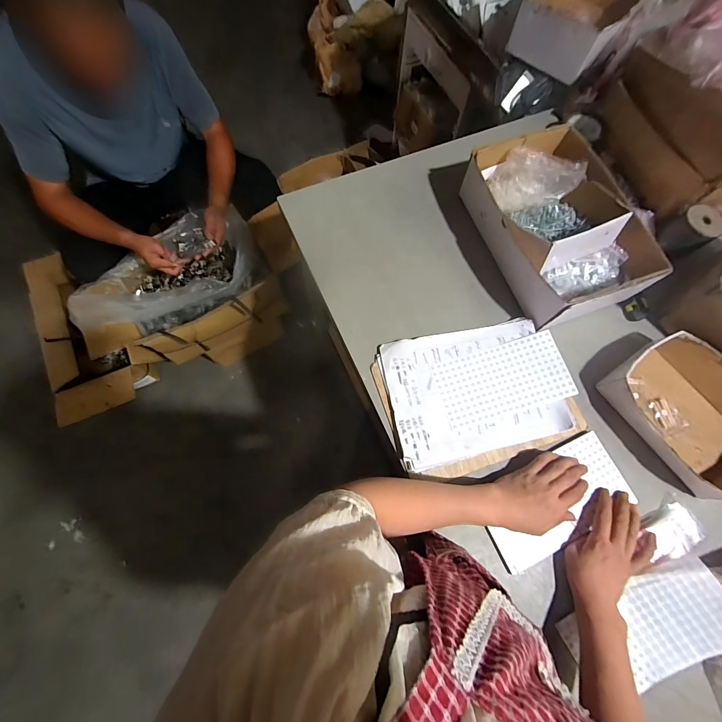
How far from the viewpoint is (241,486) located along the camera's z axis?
4.816 feet

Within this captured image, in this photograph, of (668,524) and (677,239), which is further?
(677,239)

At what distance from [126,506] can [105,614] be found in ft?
1.219

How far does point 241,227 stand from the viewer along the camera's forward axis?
3.520 ft

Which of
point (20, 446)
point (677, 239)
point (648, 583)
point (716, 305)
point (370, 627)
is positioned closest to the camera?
point (370, 627)

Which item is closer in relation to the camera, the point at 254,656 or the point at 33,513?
the point at 254,656

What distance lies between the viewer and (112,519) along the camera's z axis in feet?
4.206

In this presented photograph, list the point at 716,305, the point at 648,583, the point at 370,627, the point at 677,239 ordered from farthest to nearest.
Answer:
the point at 677,239 → the point at 716,305 → the point at 648,583 → the point at 370,627

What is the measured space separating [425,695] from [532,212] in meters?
0.732

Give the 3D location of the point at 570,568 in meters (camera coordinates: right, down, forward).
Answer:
(0.312, 0.309, 0.497)

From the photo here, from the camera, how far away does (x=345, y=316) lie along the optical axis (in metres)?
0.645

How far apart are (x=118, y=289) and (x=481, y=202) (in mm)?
1025

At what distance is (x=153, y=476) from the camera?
136.5 cm

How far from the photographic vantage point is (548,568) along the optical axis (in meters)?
0.516

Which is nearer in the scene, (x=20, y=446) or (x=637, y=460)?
(x=637, y=460)

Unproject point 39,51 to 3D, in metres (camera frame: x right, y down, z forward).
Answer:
(-0.652, -0.628, 0.676)

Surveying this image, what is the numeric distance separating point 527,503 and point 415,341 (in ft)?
1.017

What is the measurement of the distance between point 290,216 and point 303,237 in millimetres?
55

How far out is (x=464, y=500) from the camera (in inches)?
18.93

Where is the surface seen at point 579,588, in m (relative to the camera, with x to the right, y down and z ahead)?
(0.313, 0.326, 0.478)

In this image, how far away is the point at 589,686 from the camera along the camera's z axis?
1.367 feet

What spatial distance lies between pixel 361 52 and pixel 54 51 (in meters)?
1.677

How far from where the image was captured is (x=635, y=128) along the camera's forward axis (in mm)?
720
